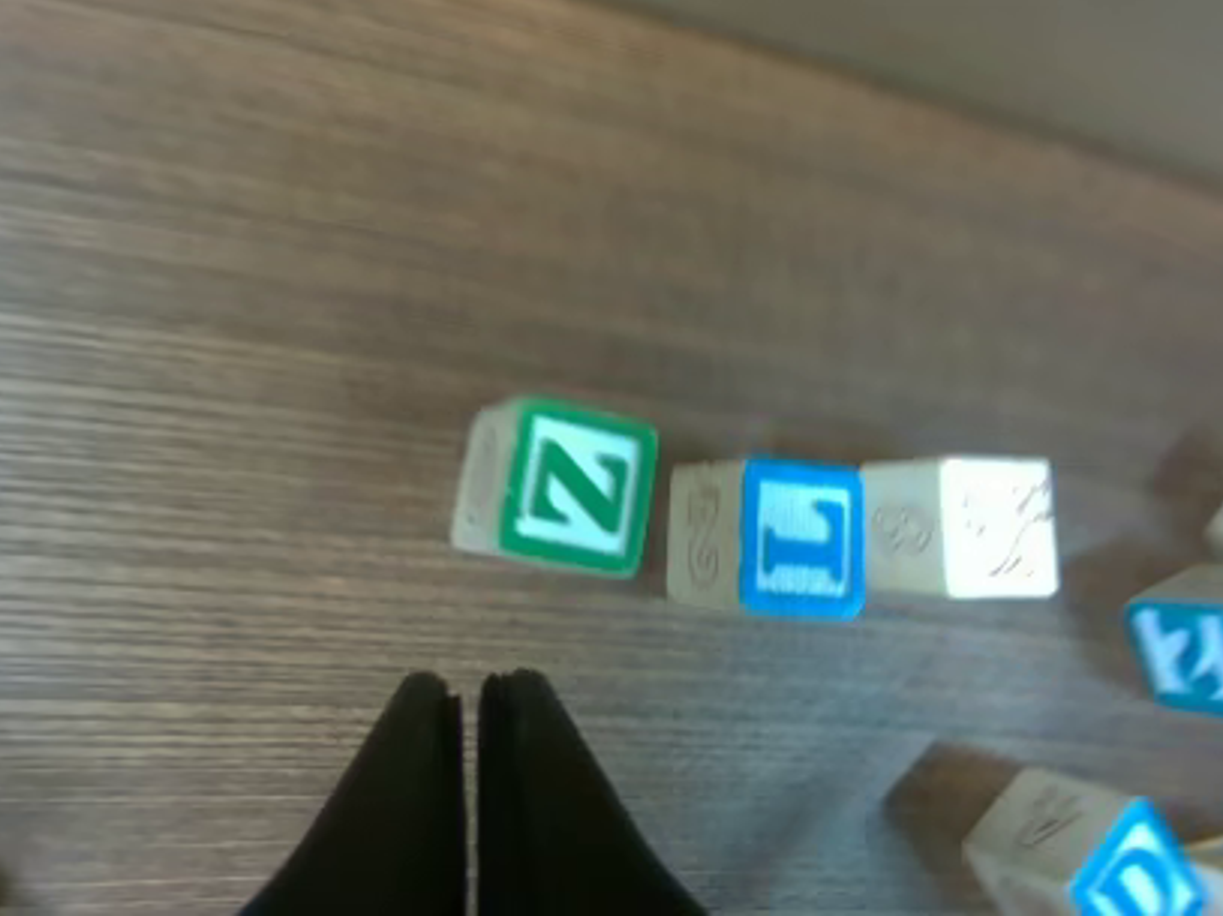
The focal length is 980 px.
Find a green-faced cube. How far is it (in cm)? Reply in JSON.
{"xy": [557, 476], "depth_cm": 18.7}
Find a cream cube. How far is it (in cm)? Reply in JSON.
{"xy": [957, 509], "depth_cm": 21.4}
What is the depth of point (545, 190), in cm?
23.2
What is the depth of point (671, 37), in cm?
25.0
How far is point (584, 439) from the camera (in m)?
0.190
